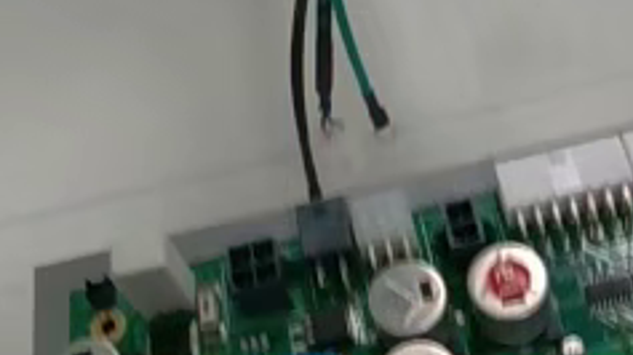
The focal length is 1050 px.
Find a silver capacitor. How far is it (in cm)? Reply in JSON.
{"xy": [511, 289], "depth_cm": 22.9}
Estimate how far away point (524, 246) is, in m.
0.25
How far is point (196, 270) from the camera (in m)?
0.27
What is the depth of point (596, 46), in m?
0.46
